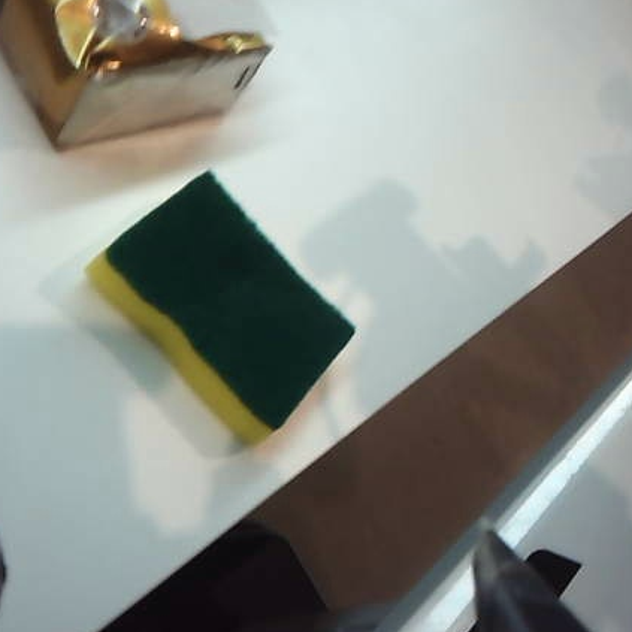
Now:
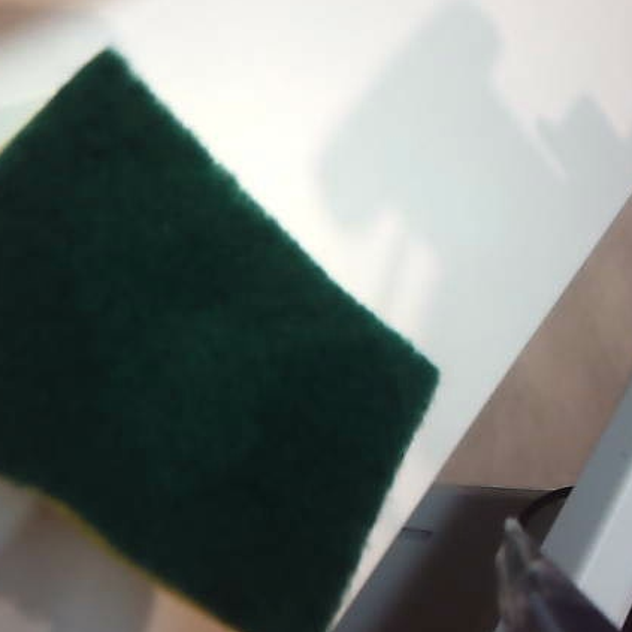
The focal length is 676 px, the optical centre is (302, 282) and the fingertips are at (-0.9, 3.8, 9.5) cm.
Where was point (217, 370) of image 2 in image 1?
[244, 301]
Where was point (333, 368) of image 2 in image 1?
[298, 310]
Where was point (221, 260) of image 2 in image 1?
[249, 257]
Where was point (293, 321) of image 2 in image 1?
[280, 290]
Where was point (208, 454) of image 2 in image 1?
[236, 329]
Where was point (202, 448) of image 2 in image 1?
[234, 326]
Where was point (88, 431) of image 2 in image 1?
[189, 301]
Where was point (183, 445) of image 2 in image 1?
[226, 322]
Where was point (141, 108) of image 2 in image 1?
[219, 191]
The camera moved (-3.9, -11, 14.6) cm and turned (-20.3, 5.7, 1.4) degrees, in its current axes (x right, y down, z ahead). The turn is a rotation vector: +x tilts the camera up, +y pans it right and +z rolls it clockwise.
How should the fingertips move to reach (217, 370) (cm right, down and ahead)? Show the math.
Same point in image 1: (244, 301)
Lens distortion: small
Corrected for the turn = (244, 301) rotated by (20.3, -5.7, -1.4) degrees = (167, 54)
Parallax in y = 54 - 370 = -316 px
Pixels from centre = 54 - 282 = -228 px
Depth = (focal length * move down - pixels from centre * move ahead) / parallax = (676 * (-11) - (-228) * 14.6) / (-316) = (-7436 - (-3328.8)) / (-316) = -4107.2 / (-316) = 13.0 cm
Right of the camera = (x - centre x) * depth / focal length = (217 - 302) * 13.0 / 676 = -1.6 cm
Down from the camera = (y - centre y) * depth / focal length = (370 - 282) * 13.0 / 676 = 1.7 cm
Offset = (right, down, depth) - fingertips = (-1.6, 1.7, 13.0) - (-0.9, 3.8, 9.5) = (-0.7, -2.1, 3.5) cm
Between the fingers? no
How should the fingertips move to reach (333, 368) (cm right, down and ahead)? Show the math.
Same point in image 1: (298, 310)
Lens distortion: small
Corrected for the turn = (298, 310) rotated by (20.3, -5.7, -1.4) degrees = (226, 64)
Parallax in y = 64 - 368 = -304 px
Pixels from centre = 64 - 282 = -218 px
Depth = (focal length * move down - pixels from centre * move ahead) / parallax = (676 * (-11) - (-218) * 14.6) / (-304) = (-7436 - (-3182.8)) / (-304) = -4253.2 / (-304) = 14.0 cm
Right of the camera = (x - centre x) * depth / focal length = (333 - 302) * 14.0 / 676 = 0.6 cm
Down from the camera = (y - centre y) * depth / focal length = (368 - 282) * 14.0 / 676 = 1.8 cm
Offset = (right, down, depth) - fingertips = (0.6, 1.8, 14.0) - (-0.9, 3.8, 9.5) = (1.5, -2.0, 4.5) cm
Between the fingers? no
